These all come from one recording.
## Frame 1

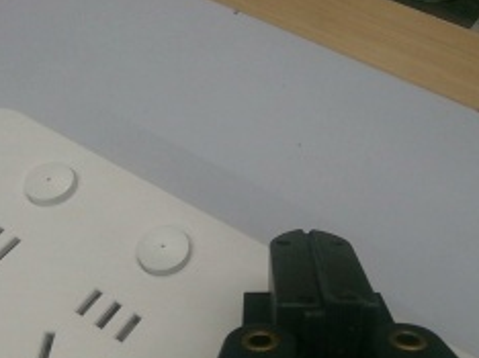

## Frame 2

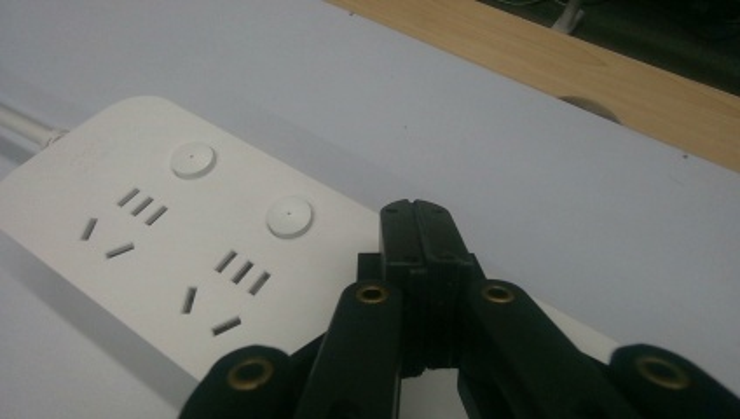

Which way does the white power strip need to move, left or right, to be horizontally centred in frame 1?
right
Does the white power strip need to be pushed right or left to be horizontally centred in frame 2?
right
